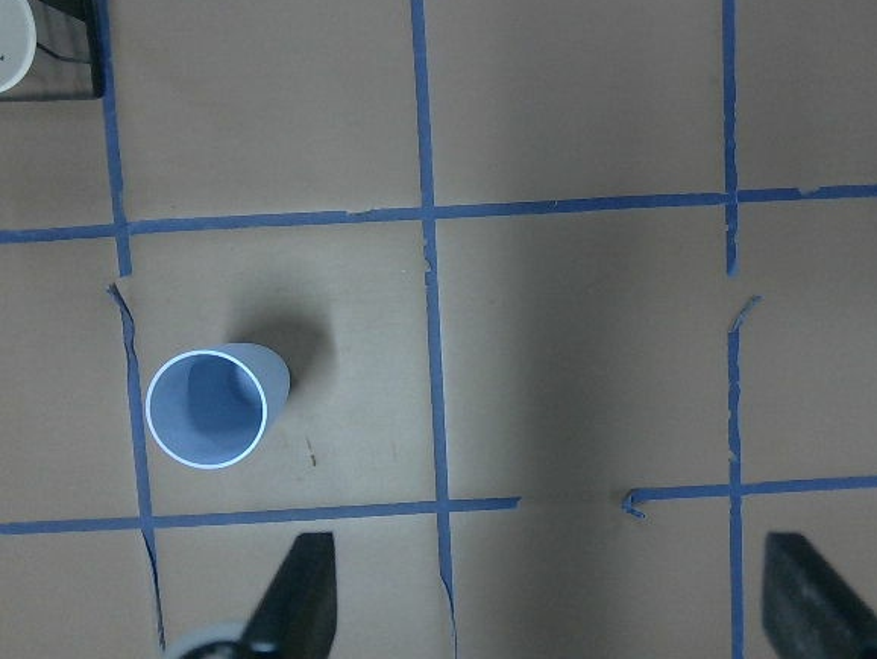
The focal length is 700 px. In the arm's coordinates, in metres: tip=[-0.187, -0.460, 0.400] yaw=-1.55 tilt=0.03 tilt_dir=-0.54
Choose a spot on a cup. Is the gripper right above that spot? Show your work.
Cup: pixel (214, 400)
Where the gripper would land: (496, 329)
Gap right in the picture ≈ -0.219 m
Gap up in the picture ≈ -0.050 m
Picture right, in the arm's axes = (cos(yaw), sin(yaw)) = (cos(-1.55), sin(-1.55)) = (0.021, -1.000)
Picture up, in the arm's axes = (-sin(yaw), cos(yaw)) = (1.000, 0.021)
Move = gap right × picture right + gap up × picture up = -0.219 × (0.021, -1.000) + (-0.050) × (1.000, 0.021) = (-0.055, 0.218) m
New position = tip + move = (-0.187, -0.460) + (-0.055, 0.218) = (-0.242, -0.242) m
Length of the move = √((-0.055)² + 0.218²) = 0.225 m
Lined up (within 0.02 m)? 0.225 ≥ 0.02, so no
